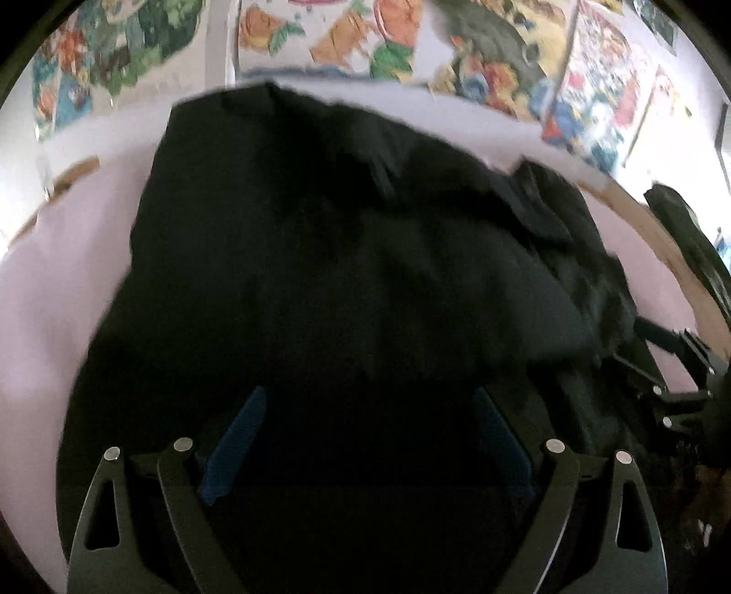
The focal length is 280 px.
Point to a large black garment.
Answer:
[320, 256]

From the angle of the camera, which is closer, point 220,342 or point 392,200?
point 220,342

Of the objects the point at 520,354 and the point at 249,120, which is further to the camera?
the point at 249,120

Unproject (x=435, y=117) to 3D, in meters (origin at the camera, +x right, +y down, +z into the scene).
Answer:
(0.112, -0.311, 0.364)

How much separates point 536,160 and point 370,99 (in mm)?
343

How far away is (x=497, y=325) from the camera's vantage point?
0.140 m

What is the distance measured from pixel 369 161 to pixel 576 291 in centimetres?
19.3

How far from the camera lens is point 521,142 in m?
0.394

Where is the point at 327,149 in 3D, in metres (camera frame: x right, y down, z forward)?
(-0.027, -0.111, 0.170)

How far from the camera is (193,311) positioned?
121 millimetres

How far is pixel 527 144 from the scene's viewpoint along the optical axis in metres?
0.395

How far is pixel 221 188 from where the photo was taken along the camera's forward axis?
0.494ft

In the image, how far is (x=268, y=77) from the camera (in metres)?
0.282

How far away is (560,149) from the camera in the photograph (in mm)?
394

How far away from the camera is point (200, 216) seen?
0.459 feet

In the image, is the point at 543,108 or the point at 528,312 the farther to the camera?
the point at 543,108

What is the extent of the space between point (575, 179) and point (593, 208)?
0.203 m

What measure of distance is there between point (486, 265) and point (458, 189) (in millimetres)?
63
